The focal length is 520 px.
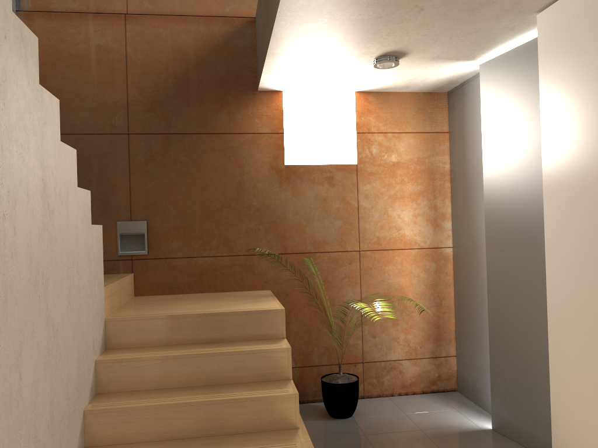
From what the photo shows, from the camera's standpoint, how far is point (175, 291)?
4034 mm

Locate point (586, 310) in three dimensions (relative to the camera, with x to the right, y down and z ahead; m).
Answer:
(1.36, 0.41, 2.45)

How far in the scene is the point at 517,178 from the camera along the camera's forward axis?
3.24m

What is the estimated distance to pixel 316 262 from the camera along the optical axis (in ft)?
13.8

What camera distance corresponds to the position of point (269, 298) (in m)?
3.64

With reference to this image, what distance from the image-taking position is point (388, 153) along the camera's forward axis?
4295mm

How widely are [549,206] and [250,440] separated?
6.34 ft

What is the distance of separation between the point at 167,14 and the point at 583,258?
3469mm

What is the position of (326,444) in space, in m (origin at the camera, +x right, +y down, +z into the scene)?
(0.18, 1.44, 3.37)

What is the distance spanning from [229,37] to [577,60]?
260 cm

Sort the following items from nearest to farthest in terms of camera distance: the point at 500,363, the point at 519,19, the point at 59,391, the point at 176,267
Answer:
the point at 59,391 → the point at 519,19 → the point at 500,363 → the point at 176,267

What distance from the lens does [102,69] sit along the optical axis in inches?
157

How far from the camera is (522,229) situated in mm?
3210

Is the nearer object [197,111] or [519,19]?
[519,19]

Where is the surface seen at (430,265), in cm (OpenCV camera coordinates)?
(110, 35, 434)

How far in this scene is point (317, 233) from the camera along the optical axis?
13.8 ft

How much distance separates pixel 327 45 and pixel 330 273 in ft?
5.98

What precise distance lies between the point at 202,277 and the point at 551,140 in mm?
2630

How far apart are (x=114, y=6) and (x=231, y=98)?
117cm

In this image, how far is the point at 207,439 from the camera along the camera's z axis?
2548mm

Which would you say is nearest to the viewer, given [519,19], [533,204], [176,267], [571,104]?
[571,104]

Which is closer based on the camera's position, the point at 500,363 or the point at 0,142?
the point at 0,142

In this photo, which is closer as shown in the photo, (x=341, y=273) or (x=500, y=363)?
(x=500, y=363)
